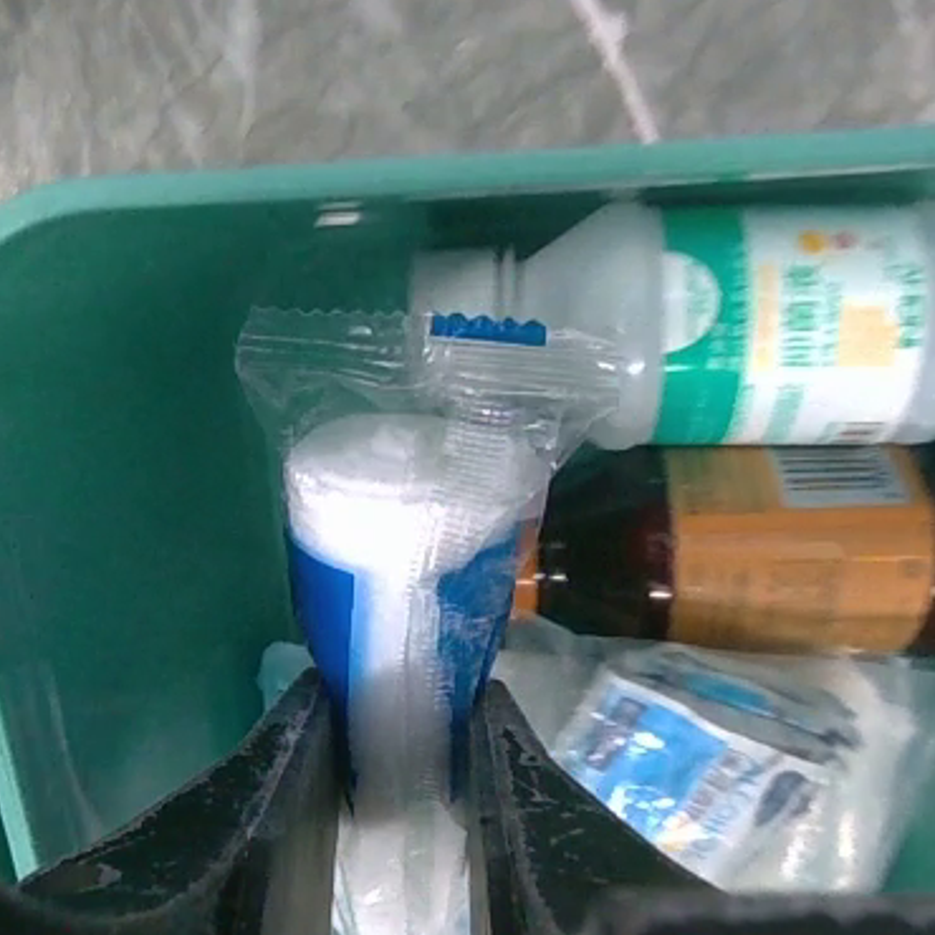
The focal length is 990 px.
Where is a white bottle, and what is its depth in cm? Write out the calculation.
Position in the image: (766, 322)
Edge pixels: (702, 205), (702, 443)
Span in pixels = 443 - 205 = 238 px
Real span: about 4.1 cm
Distance from the camera = focal length * real span / span in pixels = 990 * 4.1 / 238 = 17.1 cm
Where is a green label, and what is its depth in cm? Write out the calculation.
Position in the image: (703, 238)
Edge pixels: (700, 442), (708, 207)
Span in pixels = sqrt((708 - 700)^2 + (442 - 207)^2) = 235 px
Real span: about 4.1 cm
Distance from the camera = focal length * real span / span in pixels = 990 * 4.1 / 235 = 17.3 cm
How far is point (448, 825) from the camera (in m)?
0.145
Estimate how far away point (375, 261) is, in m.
0.192
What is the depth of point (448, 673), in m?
0.130
